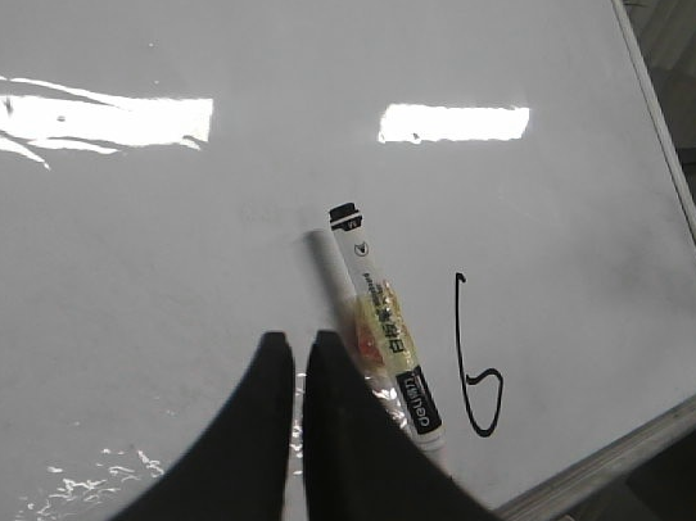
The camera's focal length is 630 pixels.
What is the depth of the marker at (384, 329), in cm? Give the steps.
Real size ≈ 2.3 cm
Opposite edges: (358, 339), (404, 322)
Size in the image = sqrt((404 - 358)^2 + (339 - 322)^2) = 49 px
Distance from the camera = focal length * real size / size in the image = 630 * 2.3 / 49 = 29.6 cm
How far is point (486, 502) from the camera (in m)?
0.335
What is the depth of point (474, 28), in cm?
43.8
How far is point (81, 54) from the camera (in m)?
0.269
